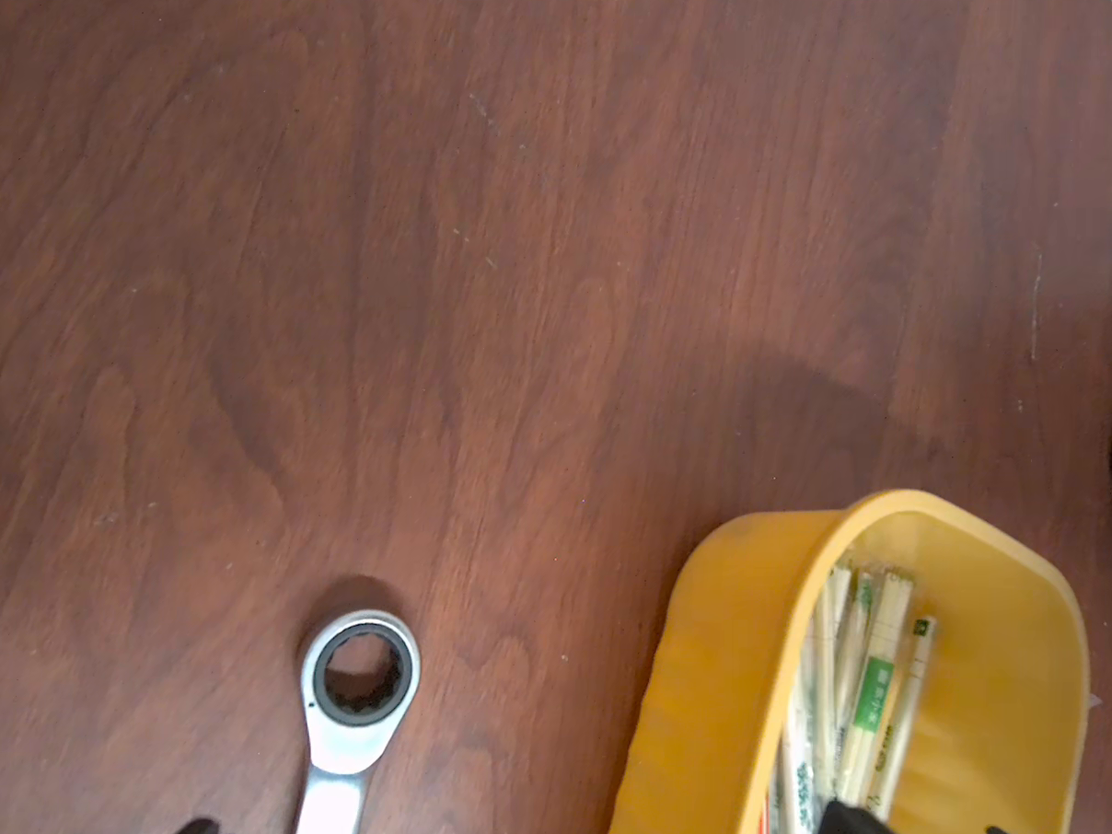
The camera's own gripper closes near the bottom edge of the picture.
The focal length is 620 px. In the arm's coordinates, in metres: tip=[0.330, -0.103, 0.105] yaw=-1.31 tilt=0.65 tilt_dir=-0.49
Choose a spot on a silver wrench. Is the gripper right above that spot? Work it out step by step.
Silver wrench: pixel (347, 731)
Spot straight below the gripper: (400, 669)
Offset right in the image ~ -0.014 m
Offset up in the image ~ -0.013 m
Image right, in the arm's axes = (cos(yaw), sin(yaw)) = (cos(-1.31), sin(-1.31)) = (0.258, -0.966)
Image up, in the arm's axes = (-sin(yaw), cos(yaw)) = (0.966, 0.258)
Move = offset right * image right + offset up * image up = -0.014 * (0.258, -0.966) + (-0.013) * (0.966, 0.258) = (-0.016, 0.010) m
Goal = tip + move = (0.330, -0.103) + (-0.016, 0.010) = (0.314, -0.093) m
Distance to move = sqrt((-0.016)**2 + 0.010**2) = 0.019 m
Lined up (within 0.02 m)? 0.019 < 0.02, so yes
